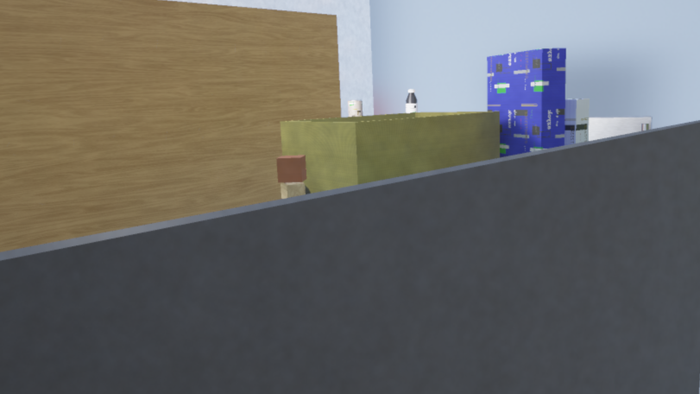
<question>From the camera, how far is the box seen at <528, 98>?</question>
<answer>Around 46in.</answer>
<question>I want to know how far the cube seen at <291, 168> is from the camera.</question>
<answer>That's 28in.</answer>
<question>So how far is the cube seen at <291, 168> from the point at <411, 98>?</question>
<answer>79in</answer>
